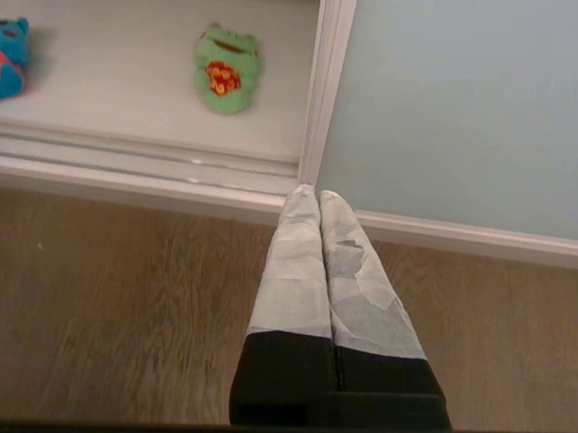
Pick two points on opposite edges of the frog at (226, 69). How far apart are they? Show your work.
Actual size ≈ 11.6 cm
Opposite edges: (196, 62), (256, 77)
Size in the image = √((256 − 196)² + (77 − 62)²) = 62 px
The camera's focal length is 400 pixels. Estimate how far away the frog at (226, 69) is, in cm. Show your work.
Distance from the camera = focal length × actual size / size in the image = 400 × 11.6 / 62 = 74.8 cm
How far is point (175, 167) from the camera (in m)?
0.720
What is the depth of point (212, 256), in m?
0.728
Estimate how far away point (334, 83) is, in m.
0.428
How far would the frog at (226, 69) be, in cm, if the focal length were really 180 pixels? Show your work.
Distance from the camera = focal length × actual size / size in the image = 180 × 11.6 / 62 = 33.7 cm
